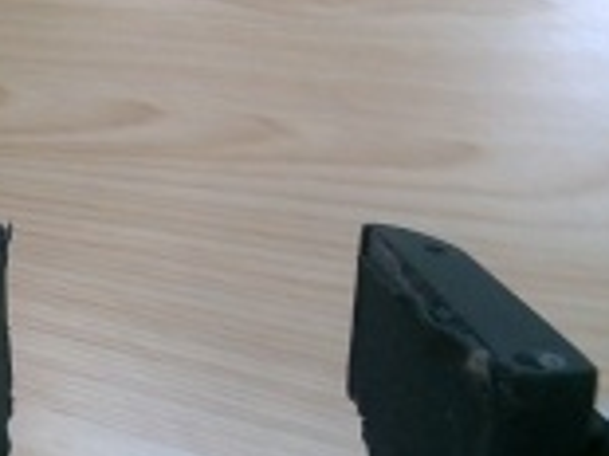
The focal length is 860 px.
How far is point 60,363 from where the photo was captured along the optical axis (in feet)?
0.623

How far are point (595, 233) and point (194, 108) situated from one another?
0.104 metres

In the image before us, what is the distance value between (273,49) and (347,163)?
0.050 meters

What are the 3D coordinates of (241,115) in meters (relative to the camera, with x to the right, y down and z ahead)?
(-0.018, -0.031, 0.236)

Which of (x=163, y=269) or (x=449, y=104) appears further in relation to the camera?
(x=449, y=104)

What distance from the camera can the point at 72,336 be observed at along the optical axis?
0.637 feet

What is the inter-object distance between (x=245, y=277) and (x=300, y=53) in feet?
0.257

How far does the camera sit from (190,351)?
0.627ft

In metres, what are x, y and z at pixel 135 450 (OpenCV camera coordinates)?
(-0.036, 0.047, 0.177)

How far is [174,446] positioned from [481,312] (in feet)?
0.356

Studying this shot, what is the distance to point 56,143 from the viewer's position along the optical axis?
23.3 centimetres

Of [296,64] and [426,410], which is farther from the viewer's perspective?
[296,64]

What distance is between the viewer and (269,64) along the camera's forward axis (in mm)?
248

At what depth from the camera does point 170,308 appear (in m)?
0.198

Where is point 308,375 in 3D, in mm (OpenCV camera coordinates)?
(0, 32, 187)

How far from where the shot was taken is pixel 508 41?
24.7 centimetres

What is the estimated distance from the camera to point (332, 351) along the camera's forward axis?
19.0 cm

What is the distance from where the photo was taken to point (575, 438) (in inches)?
3.04

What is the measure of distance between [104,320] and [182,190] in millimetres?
42

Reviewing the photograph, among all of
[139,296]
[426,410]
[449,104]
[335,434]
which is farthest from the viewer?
[449,104]

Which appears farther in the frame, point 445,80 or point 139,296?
point 445,80

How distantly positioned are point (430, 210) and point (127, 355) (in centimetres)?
7.9

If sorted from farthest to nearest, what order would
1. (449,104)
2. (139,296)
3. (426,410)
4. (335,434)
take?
1. (449,104)
2. (139,296)
3. (335,434)
4. (426,410)
